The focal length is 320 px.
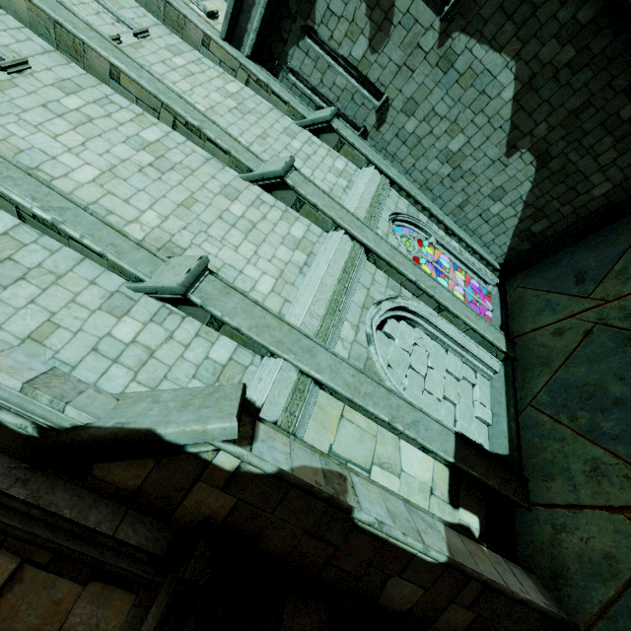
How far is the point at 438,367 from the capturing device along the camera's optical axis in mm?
7258

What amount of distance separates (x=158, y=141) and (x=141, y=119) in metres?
0.59

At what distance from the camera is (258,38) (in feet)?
25.6

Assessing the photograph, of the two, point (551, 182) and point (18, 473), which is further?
point (551, 182)

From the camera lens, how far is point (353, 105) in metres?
8.34

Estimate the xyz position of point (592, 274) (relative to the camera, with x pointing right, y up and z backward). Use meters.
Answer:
(6.55, 0.97, -7.47)

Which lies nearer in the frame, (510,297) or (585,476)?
(585,476)

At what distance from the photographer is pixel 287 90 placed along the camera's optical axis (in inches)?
331

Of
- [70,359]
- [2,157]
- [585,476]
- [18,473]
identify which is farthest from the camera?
[585,476]

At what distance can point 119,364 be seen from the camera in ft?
12.9

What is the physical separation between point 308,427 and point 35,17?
8.47 metres

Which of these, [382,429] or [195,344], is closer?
[195,344]

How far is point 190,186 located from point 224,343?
3.15m

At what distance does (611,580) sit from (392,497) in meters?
3.31

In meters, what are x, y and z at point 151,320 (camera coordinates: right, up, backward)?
(-2.26, -0.07, -4.35)

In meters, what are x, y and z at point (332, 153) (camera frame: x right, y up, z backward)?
(0.47, 4.44, -8.63)

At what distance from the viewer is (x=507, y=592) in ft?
13.4

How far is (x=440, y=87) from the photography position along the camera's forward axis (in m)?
7.46

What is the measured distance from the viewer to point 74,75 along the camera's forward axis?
5832 millimetres

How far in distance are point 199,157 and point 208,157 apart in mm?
187

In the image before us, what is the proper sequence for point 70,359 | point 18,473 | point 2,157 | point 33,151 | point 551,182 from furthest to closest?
1. point 551,182
2. point 33,151
3. point 2,157
4. point 70,359
5. point 18,473

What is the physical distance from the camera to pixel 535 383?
7.11m

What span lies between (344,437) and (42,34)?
888 centimetres
